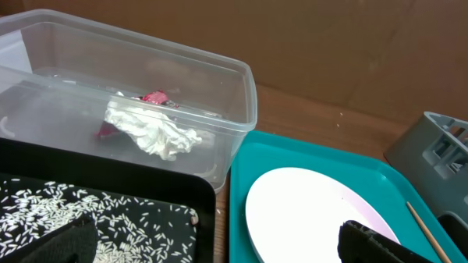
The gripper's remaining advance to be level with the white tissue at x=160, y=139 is 17.6 centimetres.
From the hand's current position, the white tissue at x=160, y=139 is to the left.
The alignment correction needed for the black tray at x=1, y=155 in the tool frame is 21.5 centimetres to the left and 5.0 centimetres down.
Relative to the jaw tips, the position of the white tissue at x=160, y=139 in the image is higher.
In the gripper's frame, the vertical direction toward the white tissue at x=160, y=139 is down.
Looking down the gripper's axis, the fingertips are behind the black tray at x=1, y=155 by 14.4 centimetres.
